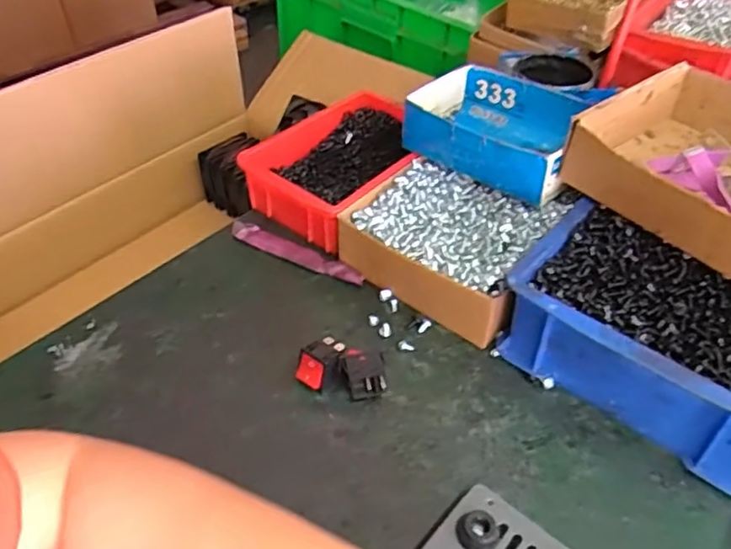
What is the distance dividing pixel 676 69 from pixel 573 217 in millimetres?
191

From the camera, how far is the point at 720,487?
0.424 m

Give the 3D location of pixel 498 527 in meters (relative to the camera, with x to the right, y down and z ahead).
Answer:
(0.082, 0.156, 0.391)

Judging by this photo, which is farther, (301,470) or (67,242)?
(67,242)

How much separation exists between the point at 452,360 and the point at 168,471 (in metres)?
0.254

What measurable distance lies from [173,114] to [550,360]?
2.210 ft

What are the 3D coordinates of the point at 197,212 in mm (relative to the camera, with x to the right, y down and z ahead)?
(-260, -96, 984)

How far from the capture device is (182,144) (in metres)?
0.946

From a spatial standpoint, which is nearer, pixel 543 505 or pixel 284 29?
pixel 543 505

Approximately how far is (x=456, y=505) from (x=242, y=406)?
169 millimetres

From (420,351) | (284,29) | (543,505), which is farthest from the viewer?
(284,29)

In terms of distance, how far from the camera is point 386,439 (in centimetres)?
45.1

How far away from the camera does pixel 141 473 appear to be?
0.311 m

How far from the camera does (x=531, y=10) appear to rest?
0.779 metres

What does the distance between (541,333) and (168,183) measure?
2.208 feet

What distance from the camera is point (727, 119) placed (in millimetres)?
572

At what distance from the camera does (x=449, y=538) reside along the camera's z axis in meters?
0.386

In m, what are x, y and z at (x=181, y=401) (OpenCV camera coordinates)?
(-0.136, 0.094, 0.469)

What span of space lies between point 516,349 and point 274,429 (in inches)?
7.67

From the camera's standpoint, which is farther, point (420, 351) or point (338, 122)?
point (338, 122)

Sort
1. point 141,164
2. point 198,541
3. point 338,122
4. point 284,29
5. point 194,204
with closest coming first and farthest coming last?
point 198,541 < point 338,122 < point 141,164 < point 194,204 < point 284,29

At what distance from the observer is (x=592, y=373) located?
453 millimetres

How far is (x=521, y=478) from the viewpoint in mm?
433
